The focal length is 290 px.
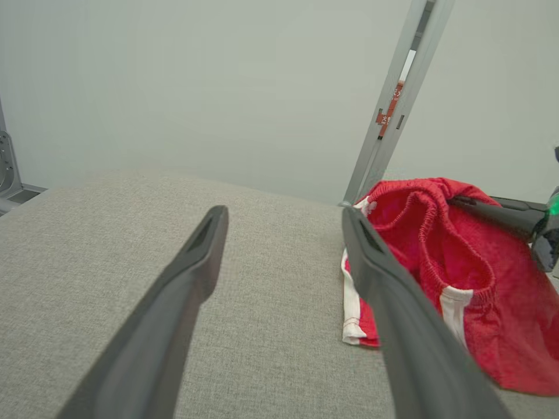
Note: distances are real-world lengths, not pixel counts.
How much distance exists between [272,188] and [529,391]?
650 millimetres

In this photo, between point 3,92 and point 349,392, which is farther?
point 3,92

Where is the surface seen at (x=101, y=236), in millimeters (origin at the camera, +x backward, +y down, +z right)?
(-308, 30, -196)

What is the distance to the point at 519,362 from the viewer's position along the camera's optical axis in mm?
245

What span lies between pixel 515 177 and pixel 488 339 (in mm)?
690

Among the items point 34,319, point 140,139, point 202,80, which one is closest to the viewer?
point 34,319

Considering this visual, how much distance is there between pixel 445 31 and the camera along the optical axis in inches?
23.21

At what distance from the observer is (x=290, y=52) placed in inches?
25.03

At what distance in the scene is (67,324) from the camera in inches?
8.59

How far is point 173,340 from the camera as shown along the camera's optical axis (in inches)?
2.47

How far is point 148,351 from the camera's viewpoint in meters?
0.06

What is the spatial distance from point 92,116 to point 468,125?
0.97 metres

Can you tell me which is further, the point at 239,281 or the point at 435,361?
the point at 239,281

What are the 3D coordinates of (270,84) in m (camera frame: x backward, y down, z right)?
(-0.671, -0.303, -0.021)

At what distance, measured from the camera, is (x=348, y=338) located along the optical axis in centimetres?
25.2

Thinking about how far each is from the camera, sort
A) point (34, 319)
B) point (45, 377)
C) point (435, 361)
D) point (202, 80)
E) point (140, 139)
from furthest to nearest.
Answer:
point (140, 139), point (202, 80), point (34, 319), point (45, 377), point (435, 361)

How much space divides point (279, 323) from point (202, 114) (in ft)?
2.00

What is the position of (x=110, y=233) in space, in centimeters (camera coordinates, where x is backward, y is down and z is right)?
(-31.3, 2.7, -18.8)

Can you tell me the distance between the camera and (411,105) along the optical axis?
26.36 inches

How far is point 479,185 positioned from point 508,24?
1.249 ft

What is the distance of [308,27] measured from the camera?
0.61 meters

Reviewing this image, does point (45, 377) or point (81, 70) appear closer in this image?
point (45, 377)

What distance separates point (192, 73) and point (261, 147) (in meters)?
0.25
